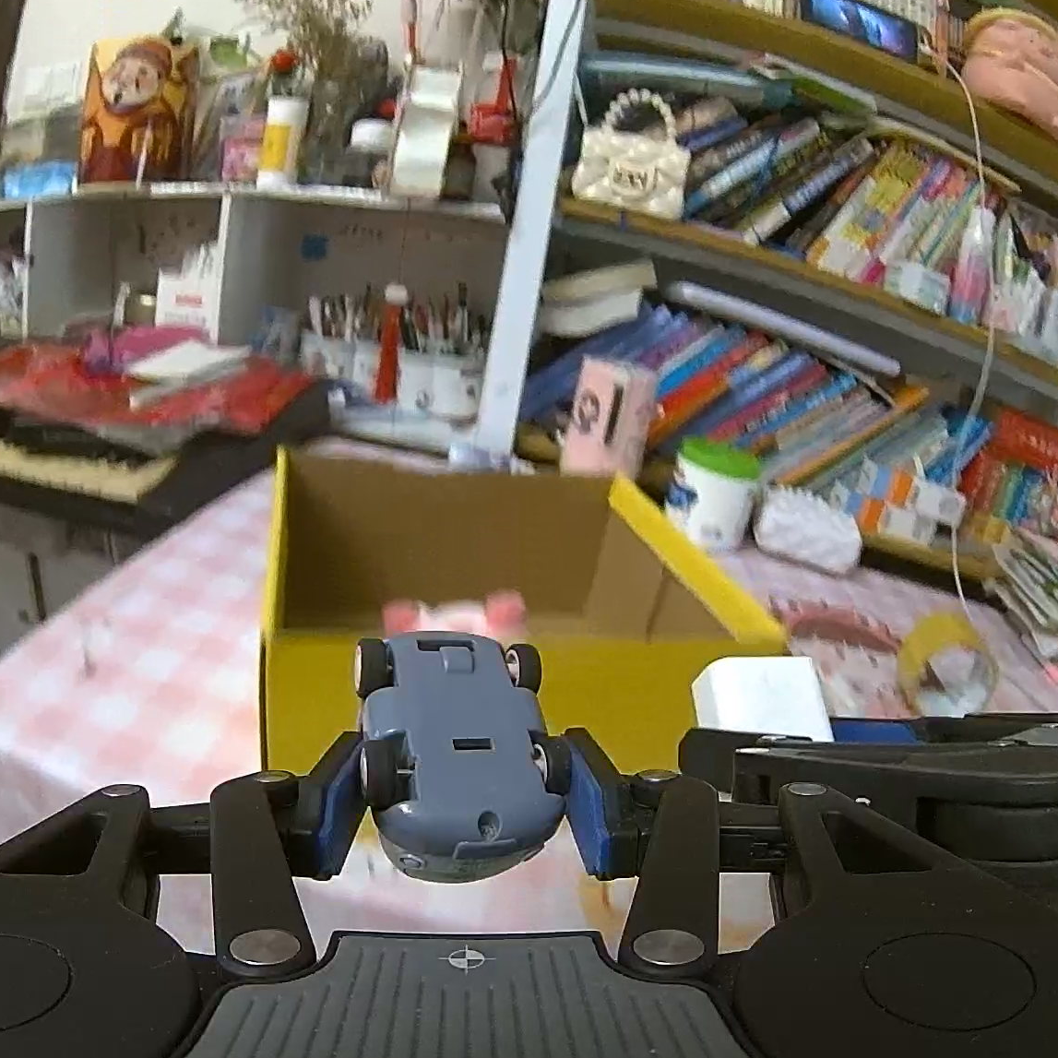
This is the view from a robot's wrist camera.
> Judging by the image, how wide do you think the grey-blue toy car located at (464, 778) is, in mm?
40 millimetres
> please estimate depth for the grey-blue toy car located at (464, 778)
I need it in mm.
128 millimetres
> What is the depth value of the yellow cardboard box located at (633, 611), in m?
0.456 metres
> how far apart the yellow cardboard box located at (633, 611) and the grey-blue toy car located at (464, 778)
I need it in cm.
34.6 centimetres
